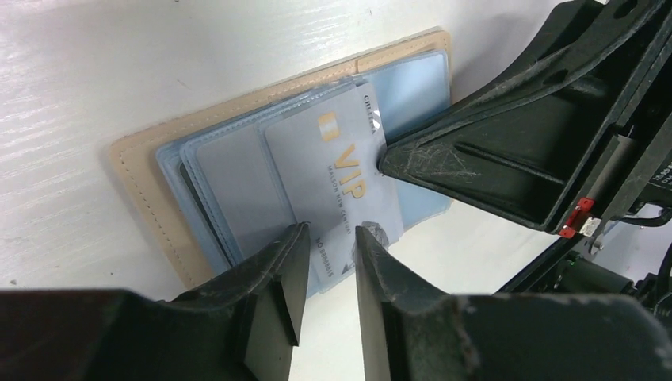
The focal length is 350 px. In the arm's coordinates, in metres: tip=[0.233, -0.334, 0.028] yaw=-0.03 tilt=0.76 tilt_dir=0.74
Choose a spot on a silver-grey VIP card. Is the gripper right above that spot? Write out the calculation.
Silver-grey VIP card: pixel (325, 142)
Spot straight below the gripper: (320, 225)
Offset right in the image ≈ 0.003 m
Offset up in the image ≈ 0.038 m
Image right, in the arm's axes = (cos(yaw), sin(yaw)) = (cos(-0.03), sin(-0.03)) = (1.000, -0.030)
Image up, in the arm's axes = (-sin(yaw), cos(yaw)) = (0.030, 1.000)
Move = offset right · image right + offset up · image up = 0.003 · (1.000, -0.030) + 0.038 · (0.030, 1.000) = (0.004, 0.038) m
Goal = tip + move = (0.233, -0.334) + (0.004, 0.038) = (0.237, -0.296) m
Distance to move = √(0.004² + 0.038²) = 0.038 m
Lined up (within 0.02 m)? 0.038 ≥ 0.02, so no
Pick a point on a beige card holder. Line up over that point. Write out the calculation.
Beige card holder: pixel (134, 148)
Spot straight below the gripper: (320, 225)
Offset right in the image ≈ -0.065 m
Offset up in the image ≈ 0.043 m
Image right, in the arm's axes = (cos(yaw), sin(yaw)) = (cos(-0.03), sin(-0.03)) = (1.000, -0.030)
Image up, in the arm's axes = (-sin(yaw), cos(yaw)) = (0.030, 1.000)
Move = offset right · image right + offset up · image up = -0.065 · (1.000, -0.030) + 0.043 · (0.030, 1.000) = (-0.064, 0.045) m
Goal = tip + move = (0.233, -0.334) + (-0.064, 0.045) = (0.169, -0.289) m
Distance to move = √((-0.064)² + 0.045²) = 0.078 m
Already lined up (within 0.02 m)? 0.078 ≥ 0.02, so no
